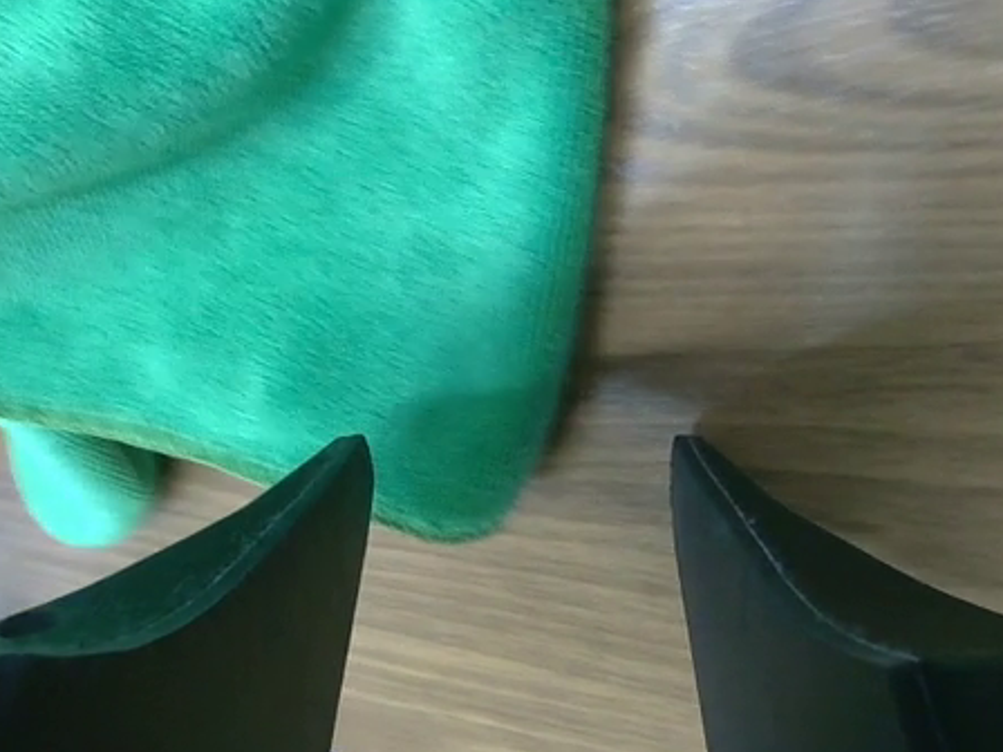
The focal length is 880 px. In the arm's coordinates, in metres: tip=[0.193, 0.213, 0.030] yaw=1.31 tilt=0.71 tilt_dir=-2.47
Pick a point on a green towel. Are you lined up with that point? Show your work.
Green towel: pixel (218, 90)
Where the gripper would land if lowered straight down: (553, 431)
Gap right in the picture ≈ -0.038 m
Gap up in the picture ≈ 0.060 m
Picture right, in the arm's axes = (cos(yaw), sin(yaw)) = (cos(1.31), sin(1.31)) = (0.258, 0.966)
Picture up, in the arm's axes = (-sin(yaw), cos(yaw)) = (-0.966, 0.258)
Move = gap right × picture right + gap up × picture up = -0.038 × (0.258, 0.966) + 0.060 × (-0.966, 0.258) = (-0.068, -0.021) m
New position = tip + move = (0.193, 0.213) + (-0.068, -0.021) = (0.125, 0.192) m
Length of the move = √((-0.068)² + (-0.021)²) = 0.071 m
Lined up (within 0.02 m)? 0.071 ≥ 0.02, so no
